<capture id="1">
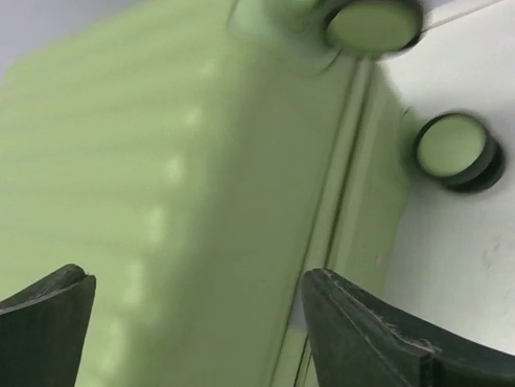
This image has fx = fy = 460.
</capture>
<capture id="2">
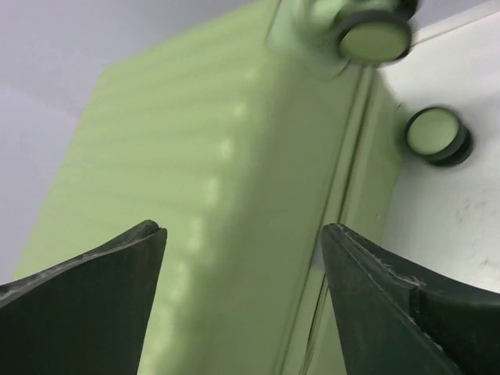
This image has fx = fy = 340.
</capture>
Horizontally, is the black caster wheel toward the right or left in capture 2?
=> right
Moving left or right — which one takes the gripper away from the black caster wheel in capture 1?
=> left
